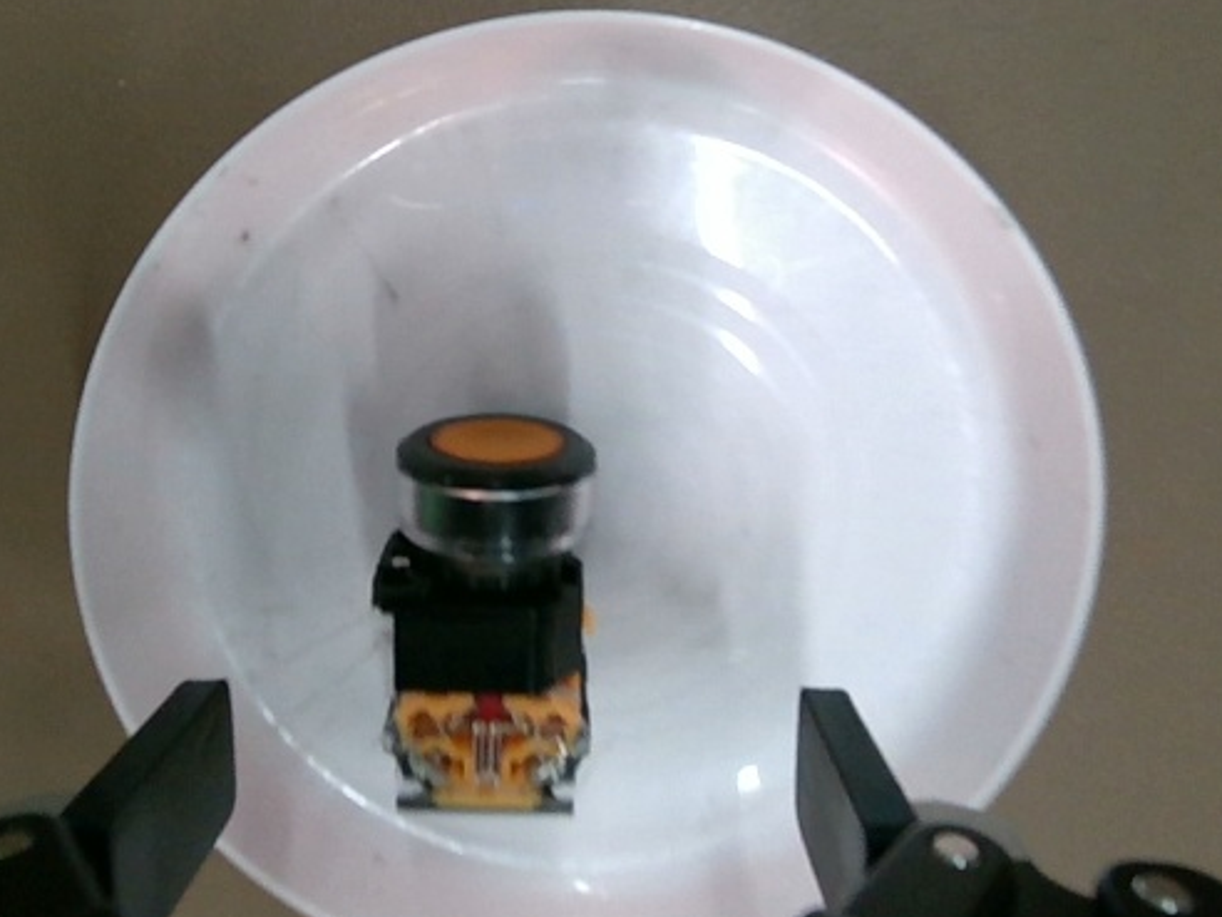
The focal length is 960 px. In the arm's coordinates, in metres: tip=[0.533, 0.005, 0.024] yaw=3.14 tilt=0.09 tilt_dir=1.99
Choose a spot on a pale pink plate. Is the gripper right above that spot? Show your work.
Pale pink plate: pixel (905, 257)
Where the gripper would land: (524, 711)
Gap right in the picture ≈ 0.069 m
Gap up in the picture ≈ 0.075 m
Picture right, in the arm's axes = (cos(yaw), sin(yaw)) = (cos(3.14), sin(3.14)) = (-1.000, 0.002)
Picture up, in the arm's axes = (-sin(yaw), cos(yaw)) = (-0.002, -1.000)
Move = gap right * picture right + gap up * picture up = 0.069 * (-1.000, 0.002) + 0.075 * (-0.002, -1.000) = (-0.069, -0.075) m
Target = tip + move = (0.533, 0.005) + (-0.069, -0.075) = (0.464, -0.070) m
Length of the move = sqrt((-0.069)^2 + (-0.075)^2) = 0.102 m
Lined up (within 0.02 m)? 0.102 >= 0.02, so no
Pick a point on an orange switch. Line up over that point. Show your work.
Orange switch: pixel (493, 597)
Where the gripper would land: (524, 711)
Gap right in the picture ≈ -0.005 m
Gap up in the picture ≈ 0.021 m
Picture right, in the arm's axes = (cos(yaw), sin(yaw)) = (cos(3.14), sin(3.14)) = (-1.000, 0.002)
Picture up, in the arm's axes = (-sin(yaw), cos(yaw)) = (-0.002, -1.000)
Move = gap right * picture right + gap up * picture up = -0.005 * (-1.000, 0.002) + 0.021 * (-0.002, -1.000) = (0.005, -0.021) m
Target = tip + move = (0.533, 0.005) + (0.005, -0.021) = (0.538, -0.016) m
Length of the move = sqrt(0.005^2 + (-0.021)^2) = 0.022 m
Lined up to begin with (within 0.02 m)? 0.022 >= 0.02, so no
